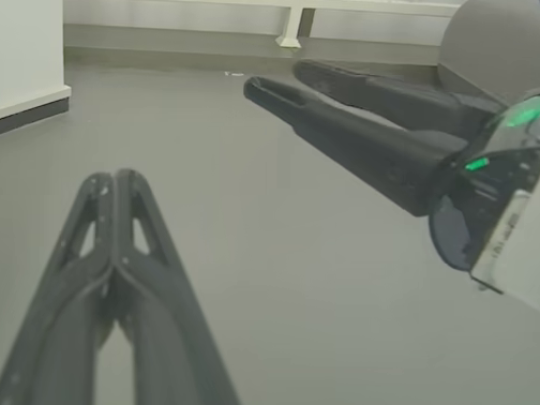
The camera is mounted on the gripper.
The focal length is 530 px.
If I'm looking through this camera, how far away is the point at [279, 214]?
A: 113 centimetres B: 52 centimetres
Answer: A
which is nearer, the point at [420, 253] or the point at [388, 0]
A: the point at [420, 253] B: the point at [388, 0]
Answer: A
Where along the depth axis is the point at [236, 31], counting from the camera?
A: 28 centimetres B: 53 centimetres C: 190 centimetres D: 100 centimetres
Answer: C
Not the pixel distance, the real one: how far is the point at [420, 253] from the point at [357, 235]?
A: 12 centimetres B: 6 centimetres
Answer: A
